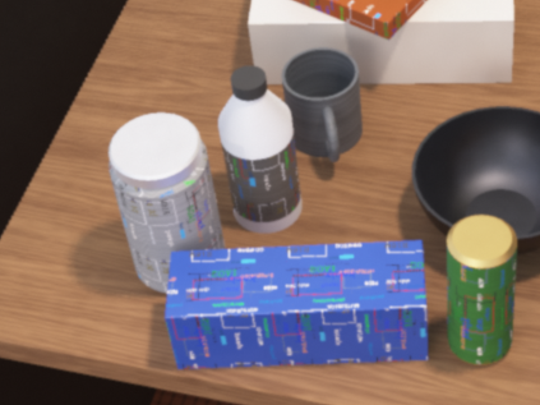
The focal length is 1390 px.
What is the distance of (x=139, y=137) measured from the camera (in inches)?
45.09

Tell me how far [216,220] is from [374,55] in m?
0.267

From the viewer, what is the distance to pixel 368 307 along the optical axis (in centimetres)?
110.4

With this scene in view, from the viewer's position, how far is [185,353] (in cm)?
115.4

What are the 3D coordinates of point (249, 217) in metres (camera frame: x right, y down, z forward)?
(-0.018, 0.014, 1.253)

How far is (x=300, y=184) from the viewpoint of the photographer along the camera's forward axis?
4.262ft

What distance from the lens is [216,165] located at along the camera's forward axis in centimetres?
132.7

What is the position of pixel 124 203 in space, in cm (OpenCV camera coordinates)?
(-12.1, 0.1, 115.0)

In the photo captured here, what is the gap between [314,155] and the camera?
1.320 meters

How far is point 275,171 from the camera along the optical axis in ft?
3.961

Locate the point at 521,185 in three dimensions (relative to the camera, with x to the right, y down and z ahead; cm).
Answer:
(22.8, -1.5, 126.3)

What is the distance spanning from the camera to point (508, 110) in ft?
4.104

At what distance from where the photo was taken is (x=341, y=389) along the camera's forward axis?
1142 millimetres
